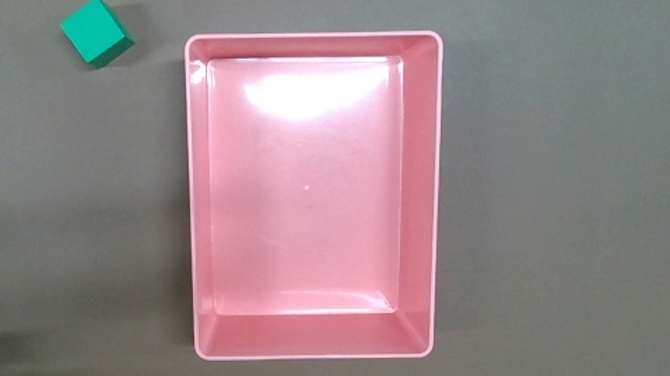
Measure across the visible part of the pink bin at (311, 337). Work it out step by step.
Real size ≈ 32.7 cm
Opposite edges: (313, 33), (317, 357)
Size in the image = √((317 − 313)² + (357 − 33)²) = 324 px
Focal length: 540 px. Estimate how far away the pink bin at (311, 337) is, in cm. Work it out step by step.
Depth = focal length × real size ÷ size in the image = 540 × 32.7 ÷ 324 = 54.5 cm
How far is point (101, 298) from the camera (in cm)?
65.2
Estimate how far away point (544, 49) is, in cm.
59.6
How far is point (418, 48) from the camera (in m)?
0.549
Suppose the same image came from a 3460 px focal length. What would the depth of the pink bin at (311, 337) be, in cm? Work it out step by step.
Depth = focal length × real size ÷ size in the image = 3460 × 32.7 ÷ 324 = 349.2 cm
